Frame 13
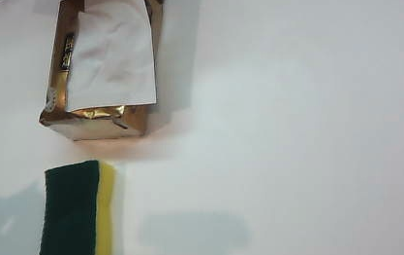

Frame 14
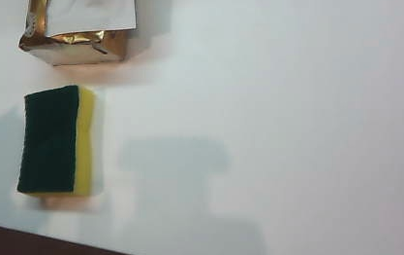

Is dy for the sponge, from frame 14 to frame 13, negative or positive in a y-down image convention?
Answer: Positive.
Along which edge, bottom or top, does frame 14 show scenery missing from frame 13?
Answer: Bottom.
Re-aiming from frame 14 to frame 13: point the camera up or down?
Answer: Up.
